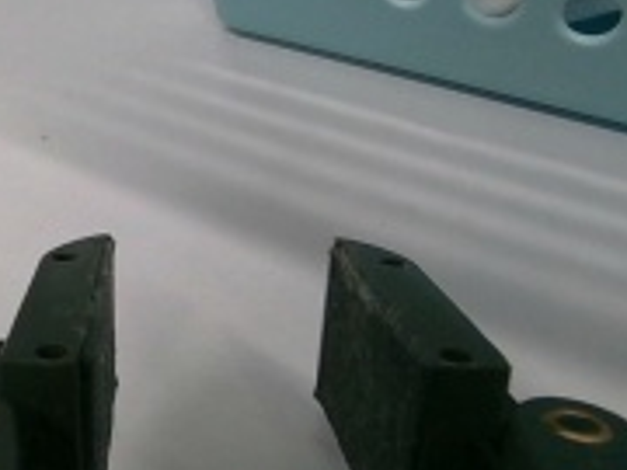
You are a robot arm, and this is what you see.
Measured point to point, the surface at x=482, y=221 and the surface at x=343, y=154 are 3 cm apart.
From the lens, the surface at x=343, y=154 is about 15 cm away.
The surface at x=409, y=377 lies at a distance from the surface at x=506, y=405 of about 1 cm.
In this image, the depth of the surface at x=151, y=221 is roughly 14 cm.
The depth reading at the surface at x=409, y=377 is 7 cm.
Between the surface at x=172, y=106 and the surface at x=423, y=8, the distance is 5 cm.
